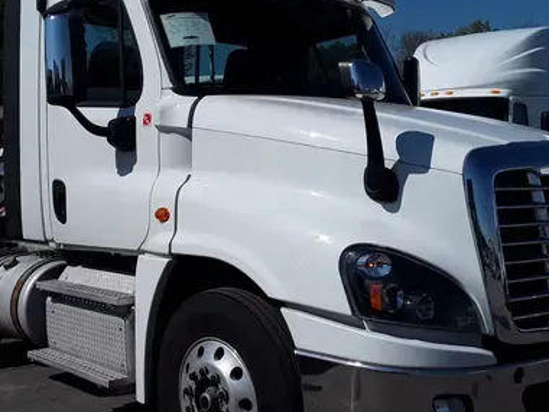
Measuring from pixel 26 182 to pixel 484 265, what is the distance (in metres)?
3.51

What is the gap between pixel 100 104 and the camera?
509 centimetres

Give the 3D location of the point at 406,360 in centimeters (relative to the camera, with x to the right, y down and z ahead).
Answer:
(53, 63, 350)

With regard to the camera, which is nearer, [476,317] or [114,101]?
[476,317]

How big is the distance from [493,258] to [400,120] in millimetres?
875

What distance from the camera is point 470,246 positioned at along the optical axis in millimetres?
3640

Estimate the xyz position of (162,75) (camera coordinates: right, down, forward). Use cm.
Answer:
(-61, -71, 472)

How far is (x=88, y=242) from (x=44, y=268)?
2.57 ft

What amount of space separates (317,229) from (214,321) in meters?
0.73

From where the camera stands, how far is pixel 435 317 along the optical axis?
3.63 m

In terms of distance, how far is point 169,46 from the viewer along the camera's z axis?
475 centimetres

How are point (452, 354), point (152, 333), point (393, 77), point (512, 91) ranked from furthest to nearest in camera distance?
point (512, 91), point (393, 77), point (152, 333), point (452, 354)

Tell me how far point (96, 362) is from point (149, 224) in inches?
36.7

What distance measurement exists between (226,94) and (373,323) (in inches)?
68.1

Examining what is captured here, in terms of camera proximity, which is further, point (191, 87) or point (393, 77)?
point (393, 77)

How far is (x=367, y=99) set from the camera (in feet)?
12.4

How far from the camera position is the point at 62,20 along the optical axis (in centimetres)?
518

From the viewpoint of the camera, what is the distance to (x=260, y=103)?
14.6 feet

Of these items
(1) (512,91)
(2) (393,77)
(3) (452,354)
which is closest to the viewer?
(3) (452,354)

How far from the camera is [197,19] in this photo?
16.1 feet

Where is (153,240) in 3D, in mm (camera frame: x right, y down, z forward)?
(-649, 187, 4604)

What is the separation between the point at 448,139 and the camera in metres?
3.88

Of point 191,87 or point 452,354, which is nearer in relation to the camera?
point 452,354
